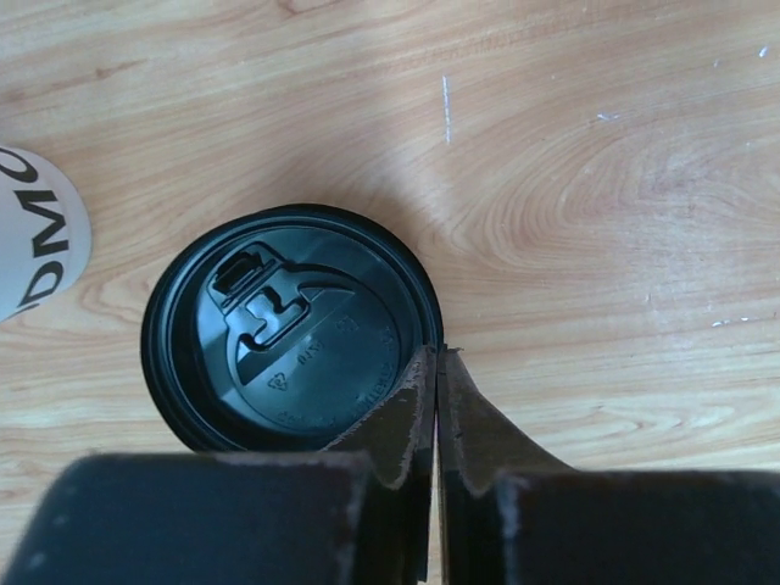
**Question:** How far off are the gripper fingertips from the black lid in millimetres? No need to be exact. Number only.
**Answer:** 54

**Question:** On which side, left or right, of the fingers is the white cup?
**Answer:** left

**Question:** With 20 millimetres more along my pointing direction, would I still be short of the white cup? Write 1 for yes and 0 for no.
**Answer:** 1

